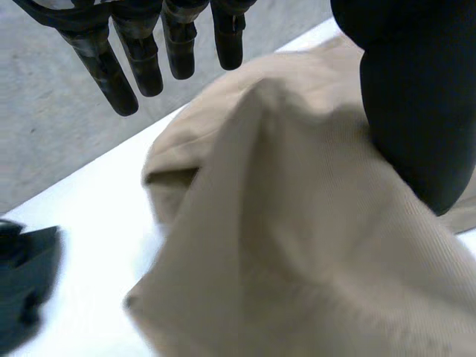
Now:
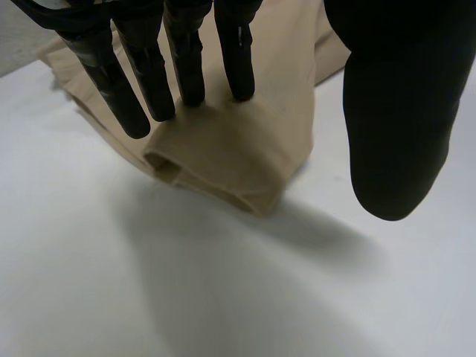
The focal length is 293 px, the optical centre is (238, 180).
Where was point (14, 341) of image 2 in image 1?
out of view
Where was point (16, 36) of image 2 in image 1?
[97, 132]
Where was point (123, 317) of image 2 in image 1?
out of view
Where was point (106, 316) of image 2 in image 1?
out of view
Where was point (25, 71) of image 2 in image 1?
[102, 161]
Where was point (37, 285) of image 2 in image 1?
out of view
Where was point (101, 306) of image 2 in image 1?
out of view
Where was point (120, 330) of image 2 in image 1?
out of view
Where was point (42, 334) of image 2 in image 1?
out of view
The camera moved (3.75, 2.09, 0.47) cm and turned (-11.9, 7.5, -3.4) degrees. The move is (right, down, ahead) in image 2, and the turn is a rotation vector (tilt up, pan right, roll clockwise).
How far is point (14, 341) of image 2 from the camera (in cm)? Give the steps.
Match in image 1: out of view, so can't triangulate
Depth by eye ~ 13.8 cm
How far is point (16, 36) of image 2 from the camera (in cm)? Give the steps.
Match in image 1: (97, 132)
Lens distortion: small
Without the rotation = (97, 132) rotated by (11.9, -7.5, 3.4) degrees = (40, 49)
Shift in x = 40 - 16 = 24 px
Pixels from centre = 40 - 238 = -198 px
Depth = (focal length * move right - pixels from centre * move ahead) / shift = (293 * 3.75 - (-198) * 0.47) / 24 = (1098.75 - (-93.06)) / 24 = 1191.81 / 24 = 49.7 cm
